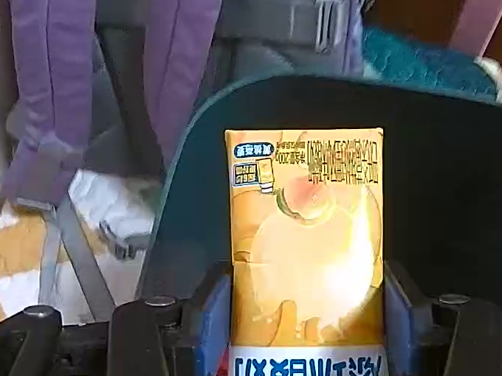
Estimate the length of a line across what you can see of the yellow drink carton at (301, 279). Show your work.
Physical size ≈ 3.5 cm
Edge pixels: (232, 280), (382, 278)
Size in pixels = √((382 − 232)² + (280 − 278)²) = 150 px
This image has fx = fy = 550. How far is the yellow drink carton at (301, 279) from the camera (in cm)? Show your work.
Depth = focal length × physical size / size in pixels = 550 × 3.5 / 150 = 12.8 cm
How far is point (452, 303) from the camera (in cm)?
10.3
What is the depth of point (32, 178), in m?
0.464
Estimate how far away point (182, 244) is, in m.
0.263
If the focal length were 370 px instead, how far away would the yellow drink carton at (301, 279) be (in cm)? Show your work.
Depth = focal length × physical size / size in pixels = 370 × 3.5 / 150 = 8.6 cm
